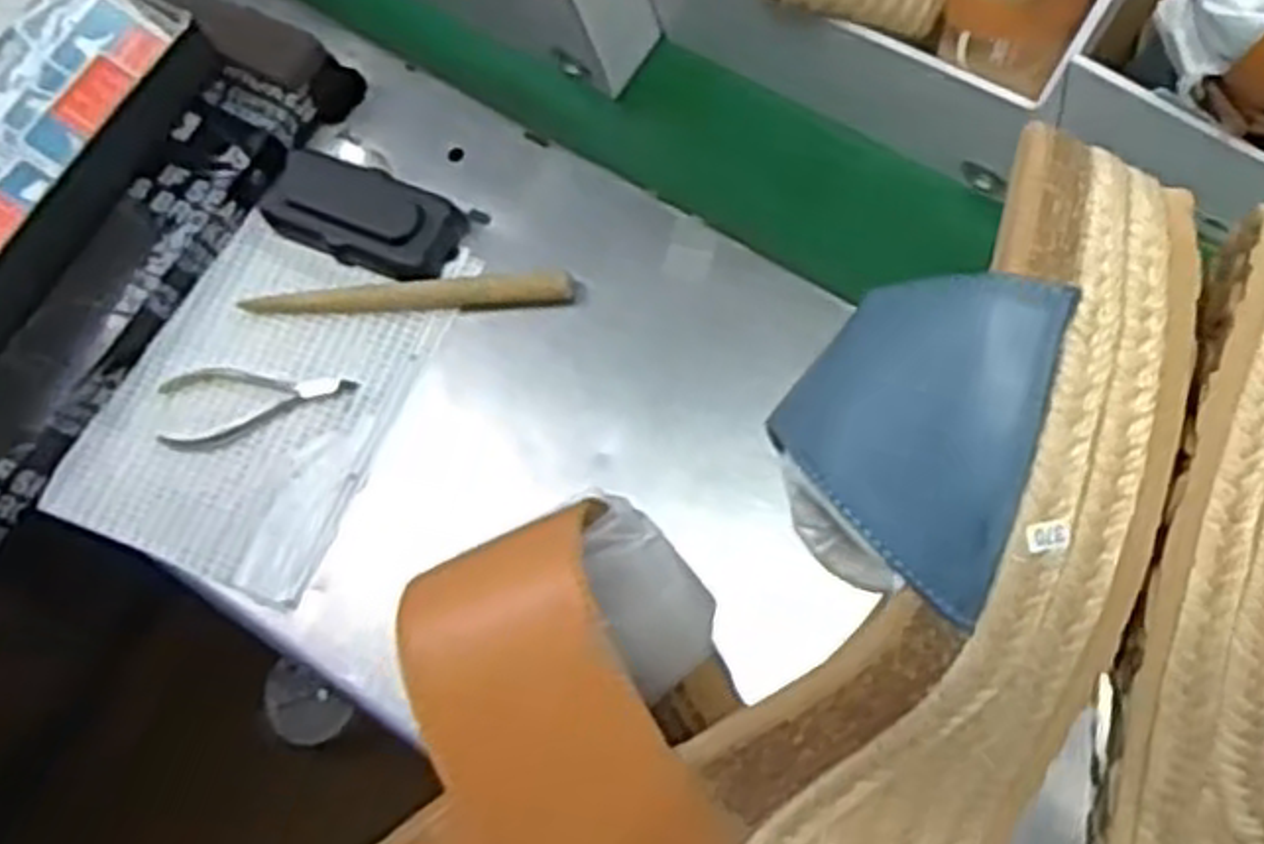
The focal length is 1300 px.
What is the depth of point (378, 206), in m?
0.68
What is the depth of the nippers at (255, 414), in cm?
66.8
